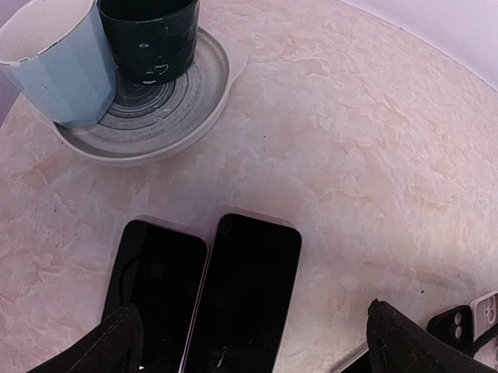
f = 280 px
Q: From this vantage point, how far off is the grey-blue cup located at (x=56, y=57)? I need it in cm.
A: 12.7 cm
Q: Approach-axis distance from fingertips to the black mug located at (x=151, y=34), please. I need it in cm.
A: 15.1 cm
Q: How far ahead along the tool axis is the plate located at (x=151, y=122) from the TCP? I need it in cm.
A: 17.4 cm
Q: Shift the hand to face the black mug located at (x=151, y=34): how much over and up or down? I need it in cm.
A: left 7.6 cm / up 11.3 cm
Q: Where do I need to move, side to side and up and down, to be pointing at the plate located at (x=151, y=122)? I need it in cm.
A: left 9.0 cm / up 3.7 cm
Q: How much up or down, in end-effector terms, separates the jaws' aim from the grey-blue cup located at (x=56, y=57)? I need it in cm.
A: up 10.3 cm
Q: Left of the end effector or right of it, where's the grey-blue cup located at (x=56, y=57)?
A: left
